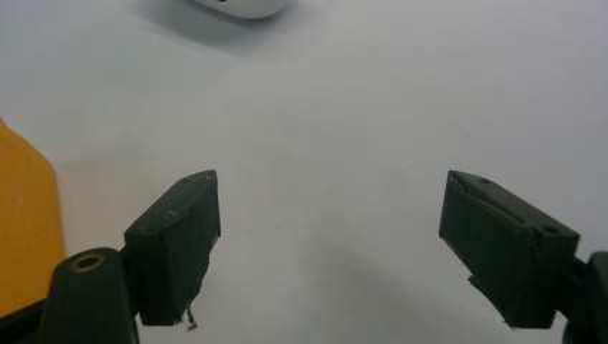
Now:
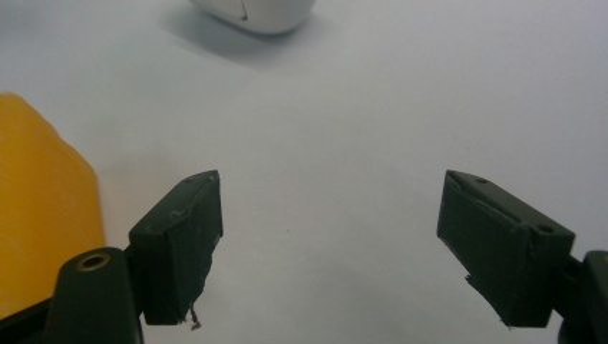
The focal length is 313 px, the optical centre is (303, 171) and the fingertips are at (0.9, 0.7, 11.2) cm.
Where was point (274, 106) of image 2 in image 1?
[258, 95]
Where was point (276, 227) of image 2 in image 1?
[265, 224]
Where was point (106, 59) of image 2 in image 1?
[69, 45]
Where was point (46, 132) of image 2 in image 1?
out of view
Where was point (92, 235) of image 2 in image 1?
[46, 237]
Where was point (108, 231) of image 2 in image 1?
[67, 232]
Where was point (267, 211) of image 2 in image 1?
[254, 207]
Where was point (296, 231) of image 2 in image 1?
[287, 228]
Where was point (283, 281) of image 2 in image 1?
[276, 282]
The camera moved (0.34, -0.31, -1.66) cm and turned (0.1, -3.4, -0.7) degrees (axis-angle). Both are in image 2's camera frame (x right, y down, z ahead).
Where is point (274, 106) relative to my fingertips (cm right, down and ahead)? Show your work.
In image 1: (258, 95)
Lens distortion: small
Without the rotation = (258, 95) rotated by (-0.1, 3.4, 0.7) degrees = (278, 96)
Shift in y = 96 − 106 = -10 px
Pixels from centre = 96 − 171 = -75 px
Depth = (focal length × move down − pixels from centre × move ahead) / shift = (313 × (-0.31) − (-75) × (-1.66)) / (-10) = (-97.03 − 124.5) / (-10) = -221.53 / (-10) = 22.2 cm
Right of the camera = (x − centre x) × depth / focal length = (274 − 303) × 22.2 / 313 = -2.1 cm
Down from the camera = (y − centre y) × depth / focal length = (106 − 171) × 22.2 / 313 = -4.6 cm
Offset = (right, down, depth) − fingertips = (-2.1, -4.6, 22.2) − (0.9, 0.7, 11.2) = (-3.0, -5.3, 11.0) cm
If I closed now, would that point be between the fingertips? no
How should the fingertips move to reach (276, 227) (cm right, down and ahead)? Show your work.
In image 1: (265, 224)
Lens distortion: small
Without the rotation = (265, 224) rotated by (-0.1, 3.4, 0.7) degrees = (283, 224)
Shift in x = 283 − 276 = 7 px, too small to triangulate
Depth ≈ 16.8 cm
Right of the camera = (x − centre x) × depth / focal length = (276 − 303) × 16.8 / 313 = -1.4 cm
Down from the camera = (y − centre y) × depth / focal length = (227 − 171) × 16.8 / 313 = 3.0 cm
Offset = (right, down, depth) − fingertips = (-1.4, 3.0, 16.8) − (0.9, 0.7, 11.2) = (-2.3, 2.3, 5.6) cm
If I closed now, would that point be between the fingertips? no
